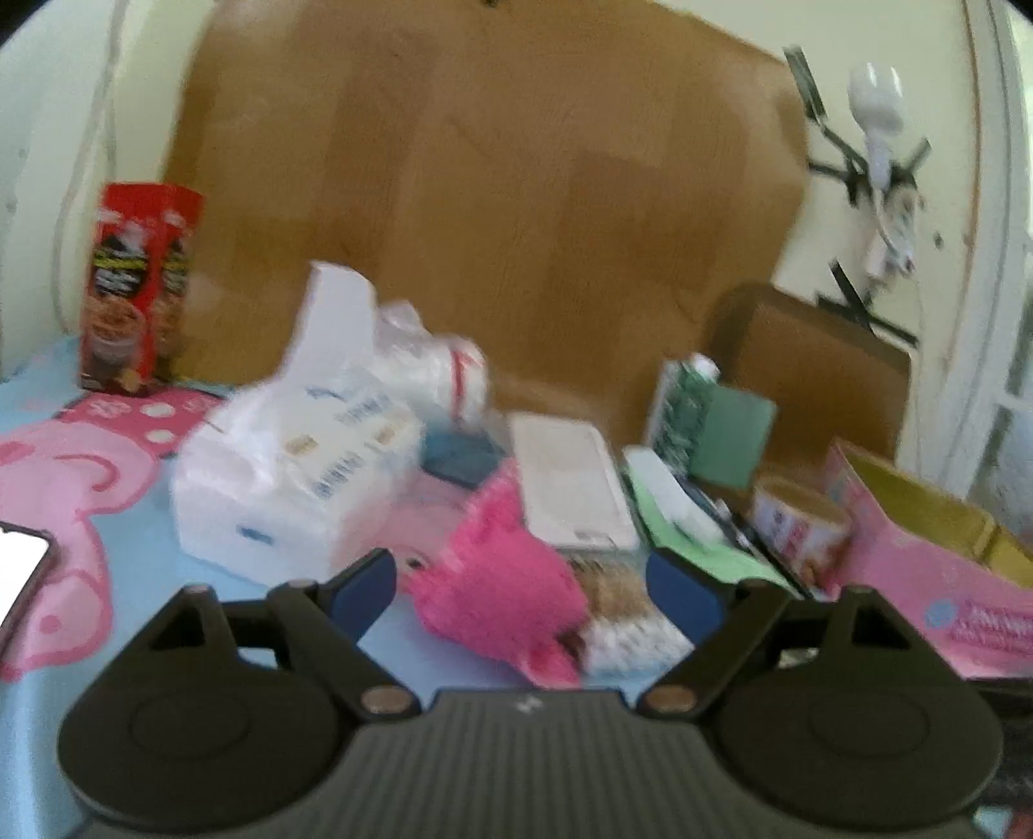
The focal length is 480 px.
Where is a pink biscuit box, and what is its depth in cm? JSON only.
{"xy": [920, 543], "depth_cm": 24.6}
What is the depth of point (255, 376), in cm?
46.6
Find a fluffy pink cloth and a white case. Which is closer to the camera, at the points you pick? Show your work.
Fluffy pink cloth: pixel (496, 592), depth ≈ 17.1 cm
White case: pixel (575, 505), depth ≈ 28.1 cm
Compare the depths: 17.1 < 28.1
Answer: fluffy pink cloth
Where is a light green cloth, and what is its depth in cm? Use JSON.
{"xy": [726, 563], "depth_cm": 27.5}
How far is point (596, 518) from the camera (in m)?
0.277
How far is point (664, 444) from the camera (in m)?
0.478
